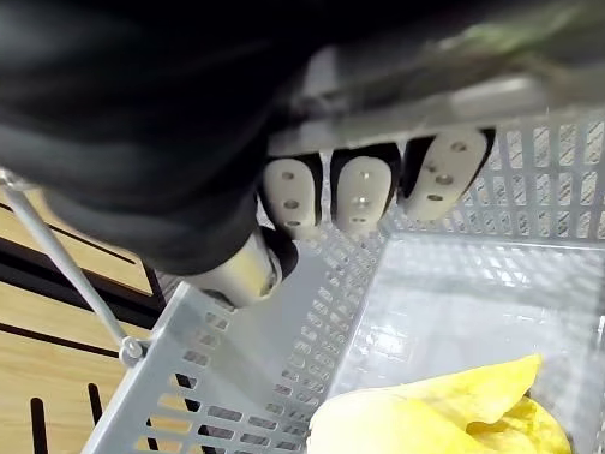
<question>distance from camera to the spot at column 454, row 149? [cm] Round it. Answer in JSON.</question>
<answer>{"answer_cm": 8}</answer>
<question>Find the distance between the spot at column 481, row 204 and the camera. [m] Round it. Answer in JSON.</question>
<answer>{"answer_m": 0.28}</answer>
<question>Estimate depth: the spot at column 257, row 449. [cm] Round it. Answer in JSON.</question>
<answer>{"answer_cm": 24}</answer>
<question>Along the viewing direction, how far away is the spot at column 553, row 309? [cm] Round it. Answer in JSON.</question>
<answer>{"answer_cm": 26}</answer>
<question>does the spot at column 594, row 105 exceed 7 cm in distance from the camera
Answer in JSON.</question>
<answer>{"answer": false}</answer>
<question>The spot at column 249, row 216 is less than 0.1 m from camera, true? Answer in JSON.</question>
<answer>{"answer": true}</answer>
